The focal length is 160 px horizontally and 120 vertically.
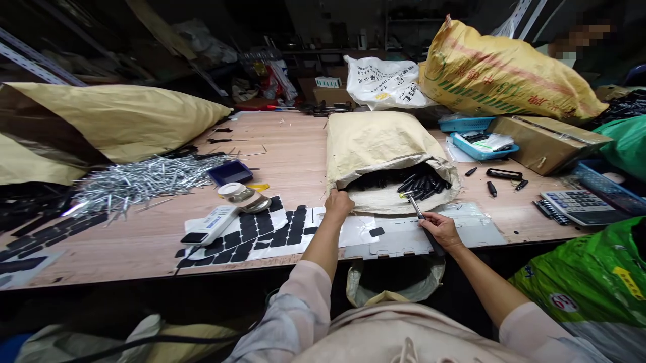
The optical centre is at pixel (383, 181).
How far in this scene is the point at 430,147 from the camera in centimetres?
59.7

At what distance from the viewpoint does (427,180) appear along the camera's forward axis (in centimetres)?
56.0

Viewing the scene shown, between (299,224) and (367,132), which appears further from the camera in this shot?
(367,132)

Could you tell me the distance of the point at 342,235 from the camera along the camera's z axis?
452 mm

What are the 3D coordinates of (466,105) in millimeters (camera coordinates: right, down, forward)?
(337, -409, 651)

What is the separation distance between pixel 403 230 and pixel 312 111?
1068 millimetres

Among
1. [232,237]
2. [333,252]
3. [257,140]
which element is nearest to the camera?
[333,252]

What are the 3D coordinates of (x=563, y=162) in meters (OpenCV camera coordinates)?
(0.604, -0.083, 0.539)

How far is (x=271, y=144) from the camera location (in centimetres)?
79.3

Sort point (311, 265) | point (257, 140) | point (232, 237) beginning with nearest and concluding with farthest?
point (311, 265), point (232, 237), point (257, 140)

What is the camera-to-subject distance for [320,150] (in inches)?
29.54

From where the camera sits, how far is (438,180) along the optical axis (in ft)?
1.83

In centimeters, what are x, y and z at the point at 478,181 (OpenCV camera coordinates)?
(35.7, 0.1, 60.0)

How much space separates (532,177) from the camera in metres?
0.62

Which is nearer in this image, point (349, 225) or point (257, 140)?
point (349, 225)

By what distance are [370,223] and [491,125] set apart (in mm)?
752

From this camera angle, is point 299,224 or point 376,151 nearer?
point 299,224

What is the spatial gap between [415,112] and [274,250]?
3.189 feet

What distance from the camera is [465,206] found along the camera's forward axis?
1.706 feet

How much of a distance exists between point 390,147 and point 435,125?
0.45m

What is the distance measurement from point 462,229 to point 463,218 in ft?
0.14

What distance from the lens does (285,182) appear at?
23.79 inches

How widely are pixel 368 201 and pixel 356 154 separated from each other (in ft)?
0.72
